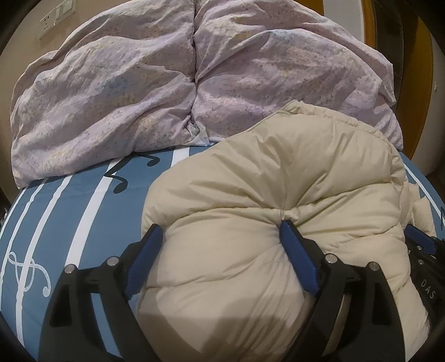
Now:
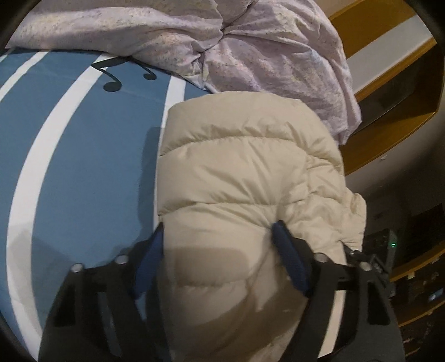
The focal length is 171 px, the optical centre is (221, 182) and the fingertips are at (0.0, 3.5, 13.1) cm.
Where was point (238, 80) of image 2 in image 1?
[234, 116]
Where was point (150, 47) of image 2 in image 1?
[139, 138]
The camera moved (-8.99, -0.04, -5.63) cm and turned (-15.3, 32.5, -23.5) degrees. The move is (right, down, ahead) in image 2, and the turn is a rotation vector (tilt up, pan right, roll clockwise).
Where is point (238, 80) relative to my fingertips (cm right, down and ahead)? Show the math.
Match in image 1: (234, 116)
Lens distortion: noticeable, but triangulation still works here
Without the rotation = (234, 116) rotated by (15.3, -32.5, 23.5) degrees = (171, 39)
Parallax in x = 171 - 238 = -67 px
Pixels from centre = 171 - 221 = -50 px
Depth = (focal length * move right - pixels from centre * move ahead) / parallax = (171 * (-8.99) - (-50) * (-5.63)) / (-67) = (-1537.29 - 281.5) / (-67) = -1818.79 / (-67) = 27.1 cm
Right of the camera: about 3.1 cm
Down from the camera: about -18.4 cm
From the fingertips = (right, down, depth) - fingertips = (3.1, -18.4, 27.1) - (0.0, 3.5, 13.1) = (3.1, -21.9, 14.0) cm
Between the fingers? no
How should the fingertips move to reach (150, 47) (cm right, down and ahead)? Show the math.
Match in image 1: (139, 138)
Lens distortion: noticeable, but triangulation still works here
Without the rotation = (139, 138) rotated by (15.3, -32.5, 23.5) degrees = (-21, -63)
Parallax in x = -21 - 150 = -171 px
Pixels from centre = -21 - 221 = -242 px
Depth = (focal length * move right - pixels from centre * move ahead) / parallax = (171 * (-8.99) - (-242) * (-5.63)) / (-171) = (-1537.29 - 1362.46) / (-171) = -2899.75 / (-171) = 17.0 cm
Right of the camera: about -10.1 cm
Down from the camera: about -19.1 cm
From the fingertips = (right, down, depth) - fingertips = (-10.1, -19.1, 17.0) - (0.0, 3.5, 13.1) = (-10.1, -22.6, 3.9) cm
Between the fingers? no
